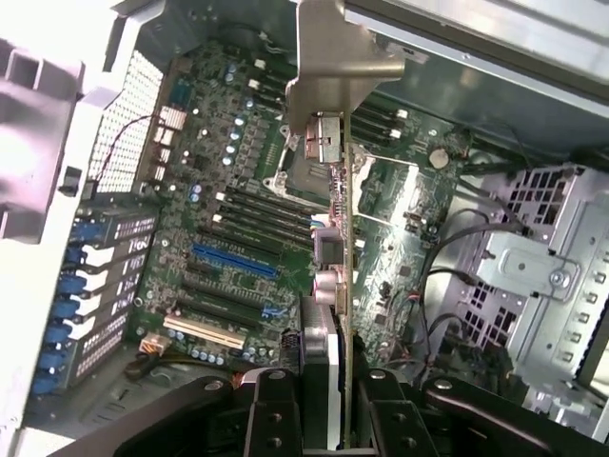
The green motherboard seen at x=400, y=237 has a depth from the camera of 0.395 m.
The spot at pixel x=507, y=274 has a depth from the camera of 0.321 m.
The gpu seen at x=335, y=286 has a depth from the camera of 0.133 m.
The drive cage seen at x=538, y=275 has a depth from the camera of 0.322 m.
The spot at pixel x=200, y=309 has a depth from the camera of 0.393 m.
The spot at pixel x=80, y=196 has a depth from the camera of 0.237 m.
